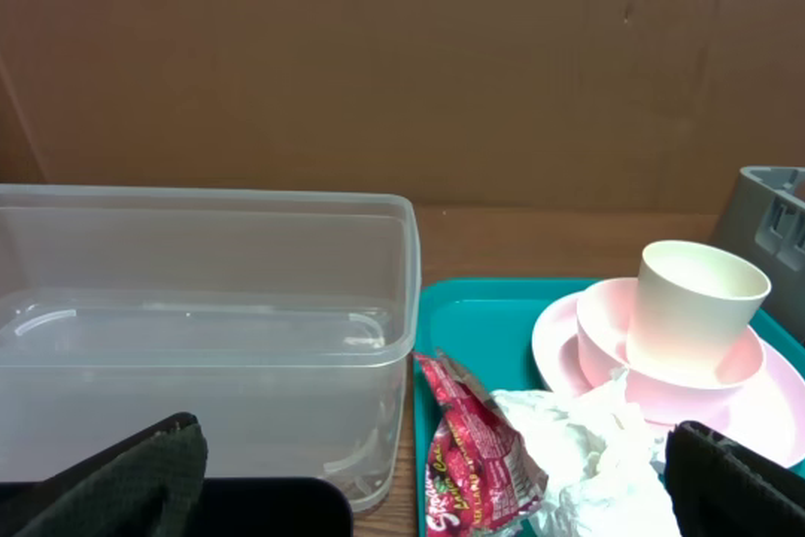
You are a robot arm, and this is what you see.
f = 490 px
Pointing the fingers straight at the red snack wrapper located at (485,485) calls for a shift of 0.02 metres to the right and 0.13 metres down.
